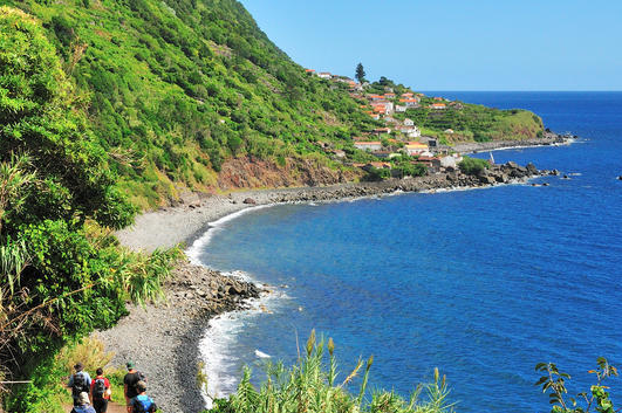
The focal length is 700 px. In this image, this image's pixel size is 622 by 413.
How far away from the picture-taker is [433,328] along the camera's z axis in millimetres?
40469

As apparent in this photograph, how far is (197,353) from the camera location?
107ft

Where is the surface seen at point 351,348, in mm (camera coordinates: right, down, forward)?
(2056, 7210, 35774)

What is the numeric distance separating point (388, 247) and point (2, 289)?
165 ft

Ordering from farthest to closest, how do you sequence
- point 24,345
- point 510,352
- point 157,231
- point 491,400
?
1. point 157,231
2. point 510,352
3. point 491,400
4. point 24,345

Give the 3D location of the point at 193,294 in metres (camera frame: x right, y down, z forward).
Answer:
(-7.06, 5.30, 41.67)

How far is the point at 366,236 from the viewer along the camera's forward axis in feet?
217

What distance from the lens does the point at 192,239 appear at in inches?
2341

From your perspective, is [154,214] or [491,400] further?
[154,214]

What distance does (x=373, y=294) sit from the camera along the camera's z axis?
47118 mm

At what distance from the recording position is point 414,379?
3226 cm

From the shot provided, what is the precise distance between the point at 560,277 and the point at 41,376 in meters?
46.0

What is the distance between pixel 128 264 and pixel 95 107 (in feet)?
191

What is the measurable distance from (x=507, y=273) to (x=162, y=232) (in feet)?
93.4

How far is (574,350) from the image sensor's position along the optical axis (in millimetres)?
36945

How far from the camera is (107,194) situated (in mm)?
16906

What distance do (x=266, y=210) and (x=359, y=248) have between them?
19285mm

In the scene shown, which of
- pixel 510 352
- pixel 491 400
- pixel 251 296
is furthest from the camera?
pixel 251 296

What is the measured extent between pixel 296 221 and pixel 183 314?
113 feet

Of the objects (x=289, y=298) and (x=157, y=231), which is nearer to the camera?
(x=289, y=298)

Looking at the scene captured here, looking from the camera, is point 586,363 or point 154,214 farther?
point 154,214

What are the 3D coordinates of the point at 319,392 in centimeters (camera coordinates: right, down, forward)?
(14, 349, 1313)

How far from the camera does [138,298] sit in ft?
52.3
